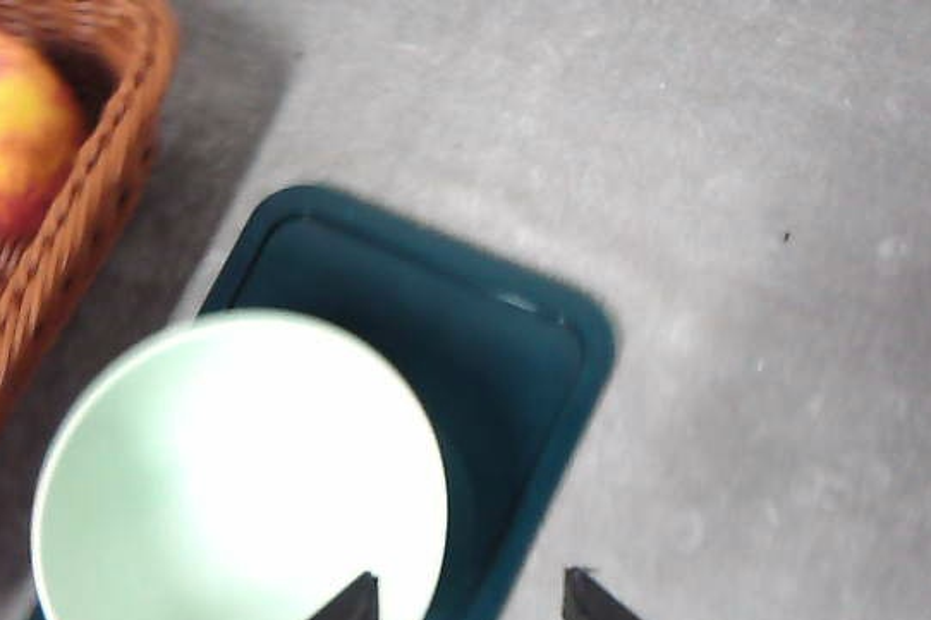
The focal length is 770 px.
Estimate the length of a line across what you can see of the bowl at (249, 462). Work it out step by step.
True size ≈ 13.4 cm
Edges: (32, 560), (439, 460)
Size in the image = sqrt((439 - 32)^2 + (560 - 460)^2) = 419 px
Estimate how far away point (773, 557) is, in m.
0.289
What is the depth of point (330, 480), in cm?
29.3
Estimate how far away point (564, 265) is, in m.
0.317
